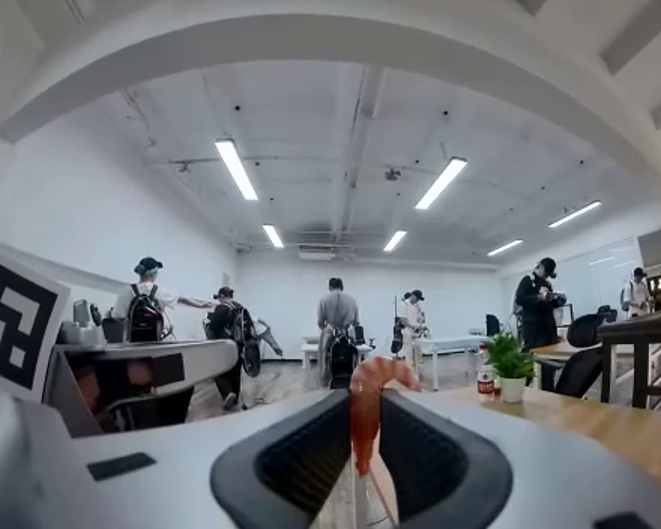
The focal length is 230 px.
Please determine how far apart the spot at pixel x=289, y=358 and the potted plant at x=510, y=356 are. Around 563.0 centimeters, point to point.
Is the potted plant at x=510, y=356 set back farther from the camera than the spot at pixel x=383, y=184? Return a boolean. False
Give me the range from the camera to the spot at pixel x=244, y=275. Close to 608.6 centimeters.
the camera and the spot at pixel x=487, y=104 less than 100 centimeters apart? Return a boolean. False
